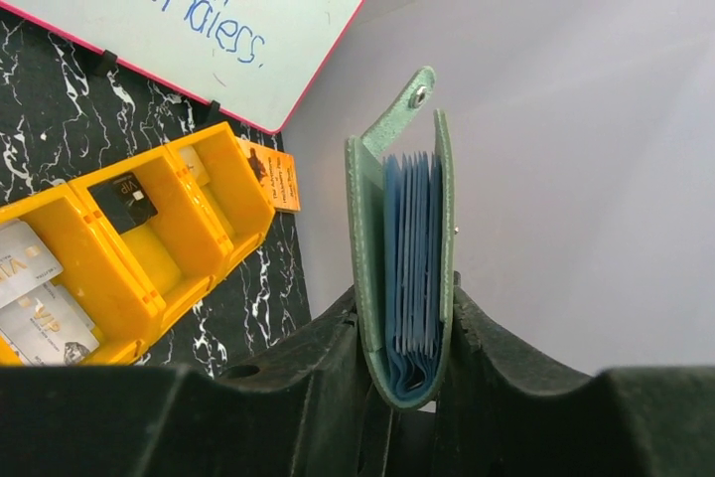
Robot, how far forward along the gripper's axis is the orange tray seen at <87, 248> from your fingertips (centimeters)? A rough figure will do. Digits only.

16

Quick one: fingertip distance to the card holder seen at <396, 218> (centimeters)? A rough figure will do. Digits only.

4

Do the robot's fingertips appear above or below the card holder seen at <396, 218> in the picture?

below

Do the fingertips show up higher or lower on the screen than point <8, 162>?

lower

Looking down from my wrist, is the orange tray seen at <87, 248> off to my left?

yes

